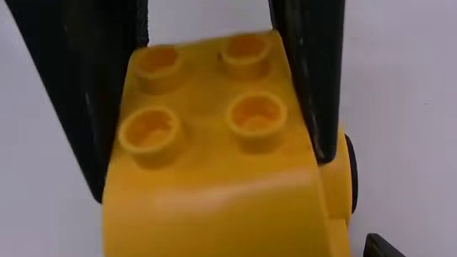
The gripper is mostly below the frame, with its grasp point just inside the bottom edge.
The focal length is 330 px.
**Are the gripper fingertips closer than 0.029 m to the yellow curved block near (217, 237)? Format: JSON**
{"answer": false}

